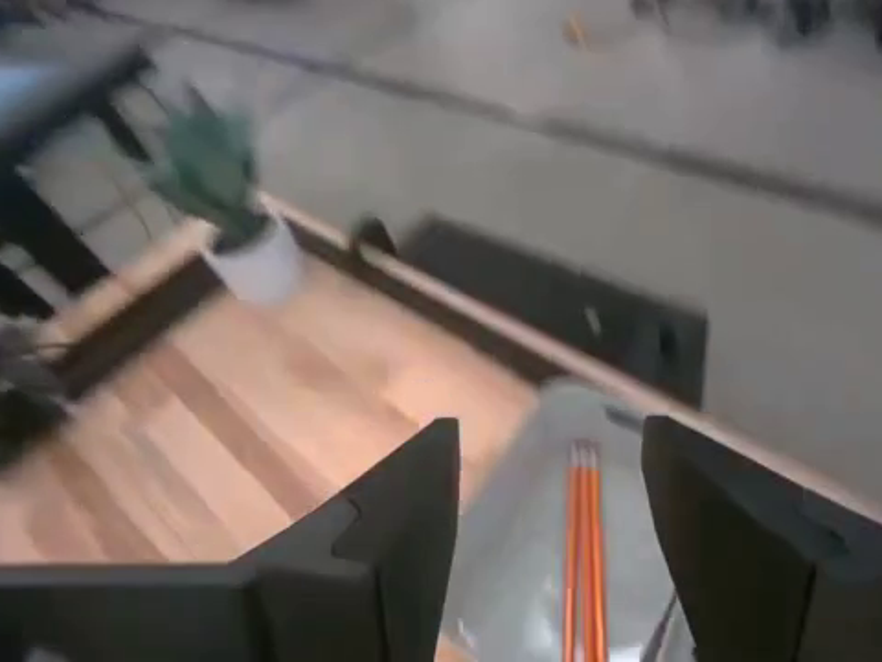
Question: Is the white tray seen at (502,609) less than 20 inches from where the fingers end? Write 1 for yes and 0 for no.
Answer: 1

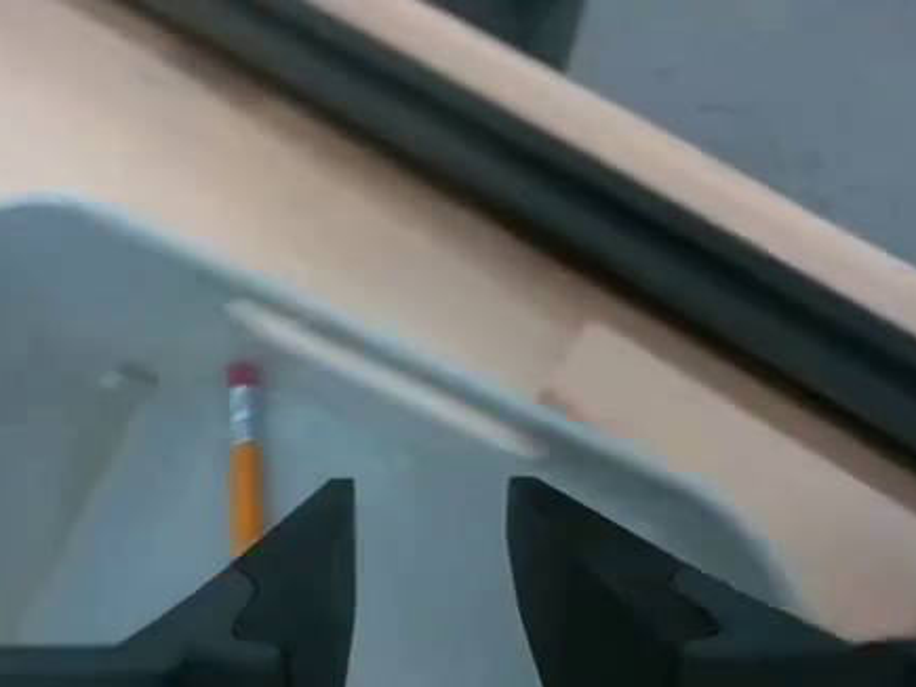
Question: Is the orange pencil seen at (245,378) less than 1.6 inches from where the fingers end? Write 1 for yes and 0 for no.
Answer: 0

